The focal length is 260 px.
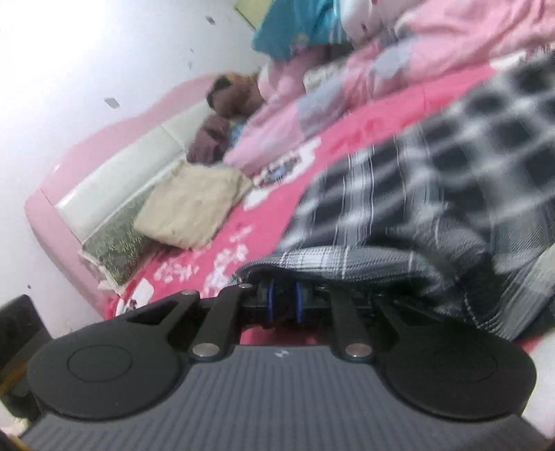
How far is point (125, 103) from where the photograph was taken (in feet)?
3.648

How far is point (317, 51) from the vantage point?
0.789 meters

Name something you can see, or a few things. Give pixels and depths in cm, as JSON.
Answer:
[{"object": "plaid garment", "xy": [434, 194], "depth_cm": 15.2}, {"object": "headboard", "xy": [114, 180], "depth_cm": 95.0}, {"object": "beige pillow", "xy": [194, 204], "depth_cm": 60.1}]

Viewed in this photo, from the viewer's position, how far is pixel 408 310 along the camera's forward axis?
0.077 m

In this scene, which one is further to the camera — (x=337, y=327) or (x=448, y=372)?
(x=337, y=327)

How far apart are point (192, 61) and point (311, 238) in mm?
1782

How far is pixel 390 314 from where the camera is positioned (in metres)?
0.074

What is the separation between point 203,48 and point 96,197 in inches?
54.89

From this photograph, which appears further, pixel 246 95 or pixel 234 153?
pixel 246 95

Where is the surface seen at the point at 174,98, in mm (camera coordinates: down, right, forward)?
(-685, -630, 1314)

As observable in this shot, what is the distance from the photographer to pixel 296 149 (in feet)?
2.251

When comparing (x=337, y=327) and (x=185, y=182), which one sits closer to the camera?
(x=337, y=327)

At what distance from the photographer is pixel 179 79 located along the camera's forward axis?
138.8 cm

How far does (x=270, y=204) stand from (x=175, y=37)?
5.819 ft

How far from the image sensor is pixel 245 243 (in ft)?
1.227

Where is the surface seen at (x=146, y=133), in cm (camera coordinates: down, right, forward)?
(-41.0, -67.3, 112.1)

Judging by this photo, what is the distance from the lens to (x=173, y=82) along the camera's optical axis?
135.5cm

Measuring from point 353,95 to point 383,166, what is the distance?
489 mm
